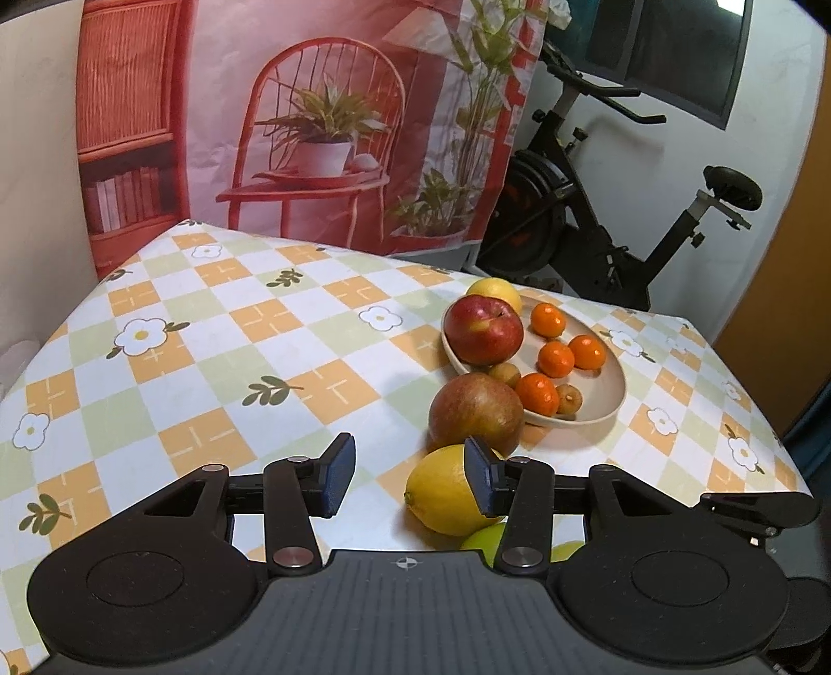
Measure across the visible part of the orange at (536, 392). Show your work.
Actual size ≈ 3.7 cm
Edge pixels: (528, 374), (548, 416)
Apparent size = √((548 - 528)² + (416 - 374)²) = 47 px
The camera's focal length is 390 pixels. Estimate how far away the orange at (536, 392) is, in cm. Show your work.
Depth = focal length × actual size / apparent size = 390 × 3.7 / 47 = 30.7 cm
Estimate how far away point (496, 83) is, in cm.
93.8
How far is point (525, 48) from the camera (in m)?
0.893
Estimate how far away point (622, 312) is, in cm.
52.6
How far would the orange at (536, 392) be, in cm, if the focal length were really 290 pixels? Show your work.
Depth = focal length × actual size / apparent size = 290 × 3.7 / 47 = 22.8 cm
